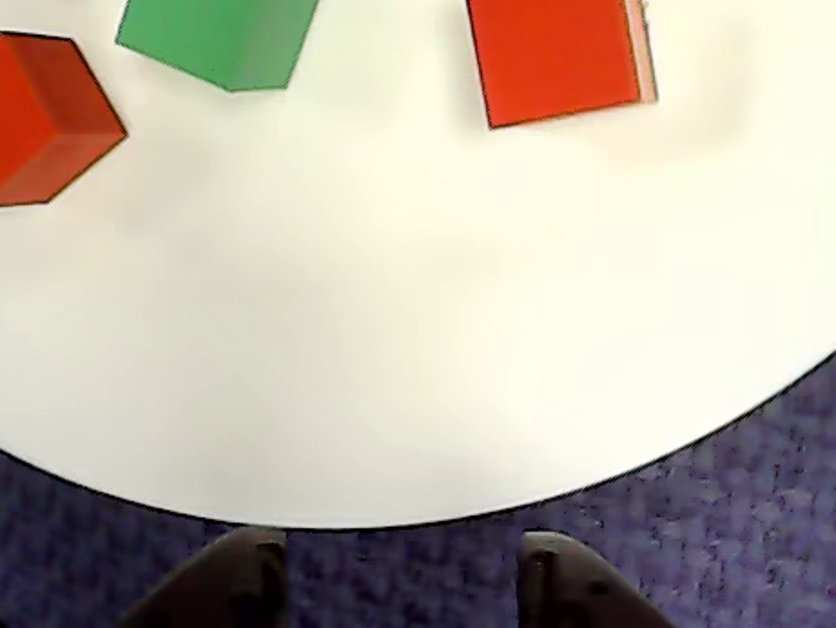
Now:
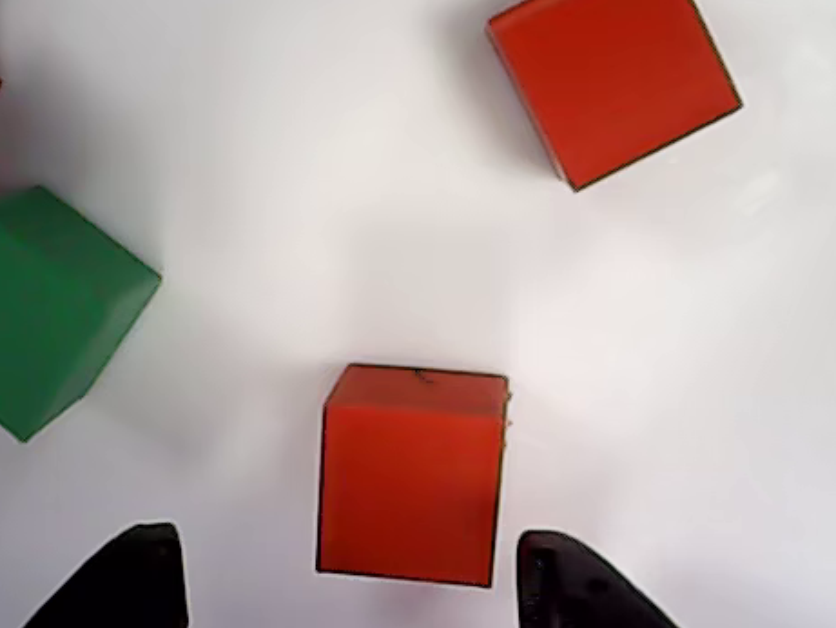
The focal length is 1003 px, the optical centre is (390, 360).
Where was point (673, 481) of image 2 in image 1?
[796, 32]
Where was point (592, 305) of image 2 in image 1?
out of view
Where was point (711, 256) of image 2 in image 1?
out of view
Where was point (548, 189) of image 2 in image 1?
out of view
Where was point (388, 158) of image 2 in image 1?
out of view
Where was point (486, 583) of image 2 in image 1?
[655, 99]
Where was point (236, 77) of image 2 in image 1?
out of view
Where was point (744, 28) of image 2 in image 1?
out of view
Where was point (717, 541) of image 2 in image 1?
out of view
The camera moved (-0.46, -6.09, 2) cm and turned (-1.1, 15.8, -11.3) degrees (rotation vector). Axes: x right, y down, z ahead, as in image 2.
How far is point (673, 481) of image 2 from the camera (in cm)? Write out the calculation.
Match in image 1: (796, 32)
Lens distortion: too large to triangulate
Depth ~ 12.9 cm
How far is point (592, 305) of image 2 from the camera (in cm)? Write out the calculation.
Match in image 1: out of view, so can't triangulate
Depth ~ 12.7 cm
